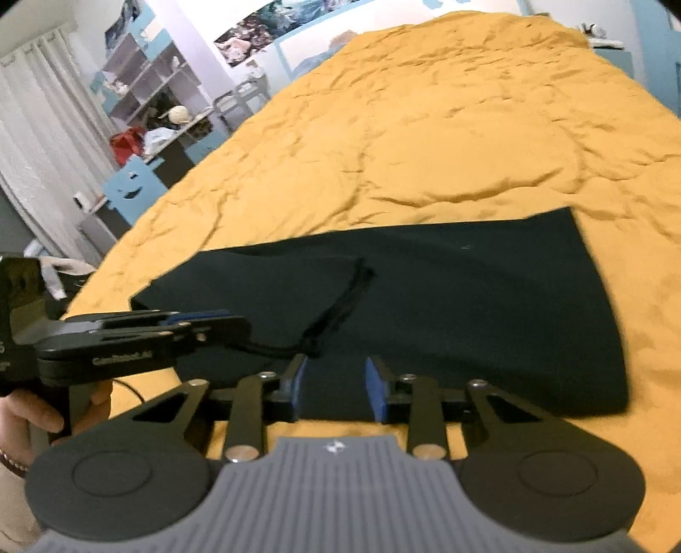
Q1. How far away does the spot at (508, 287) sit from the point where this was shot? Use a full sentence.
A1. From the look of it, the spot at (508, 287) is 0.214 meters from the camera.

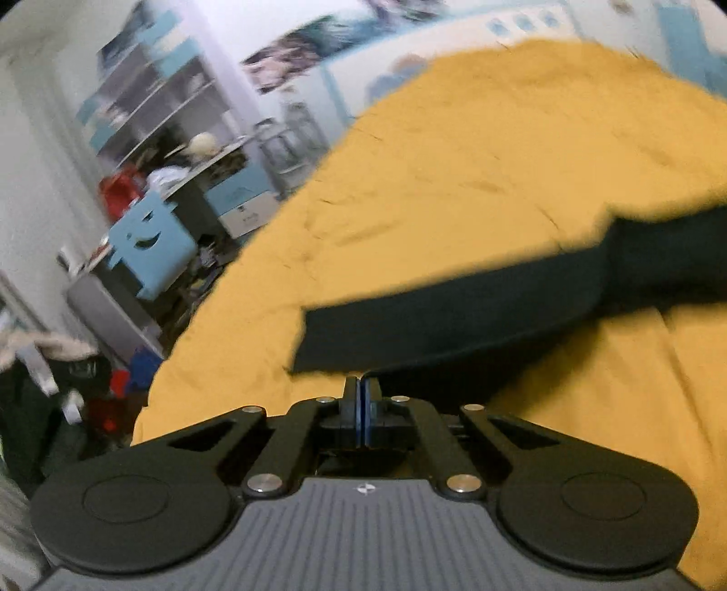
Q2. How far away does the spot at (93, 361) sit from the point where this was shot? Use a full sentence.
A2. From the look of it, the spot at (93, 361) is 1.315 meters from the camera.

